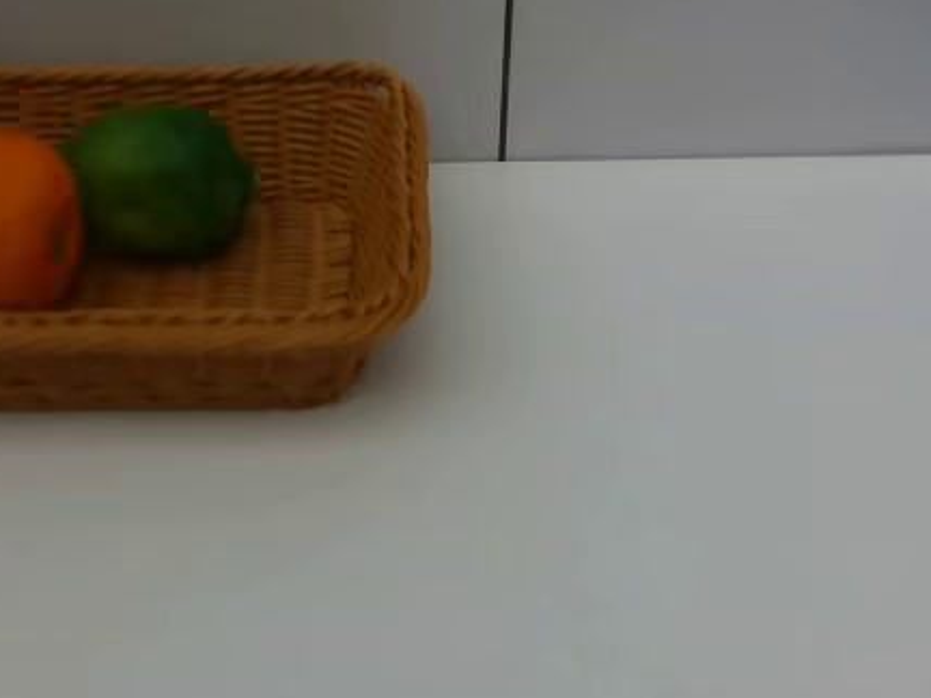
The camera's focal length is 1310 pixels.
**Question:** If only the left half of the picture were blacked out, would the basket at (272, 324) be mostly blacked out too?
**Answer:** yes

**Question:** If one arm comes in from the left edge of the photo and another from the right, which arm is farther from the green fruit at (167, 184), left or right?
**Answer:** right

